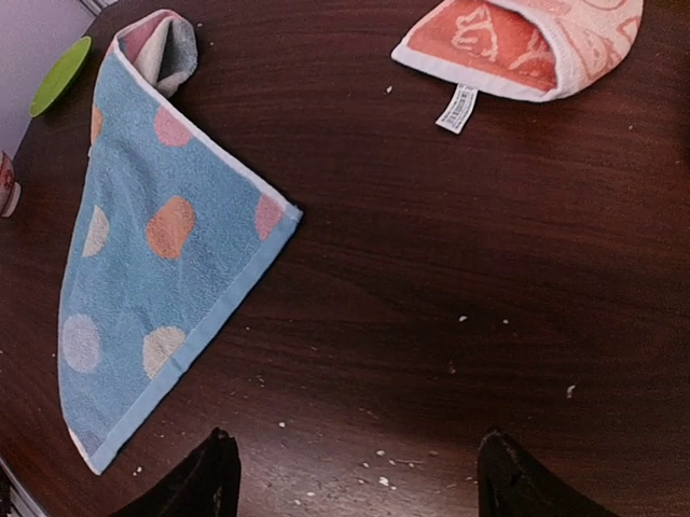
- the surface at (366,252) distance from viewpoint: 19.5 cm.
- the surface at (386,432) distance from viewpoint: 16.5 cm.
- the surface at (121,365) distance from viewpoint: 21.4 cm.
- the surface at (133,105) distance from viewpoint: 24.4 cm.
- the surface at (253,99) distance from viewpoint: 25.2 cm.
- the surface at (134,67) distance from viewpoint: 25.3 cm.
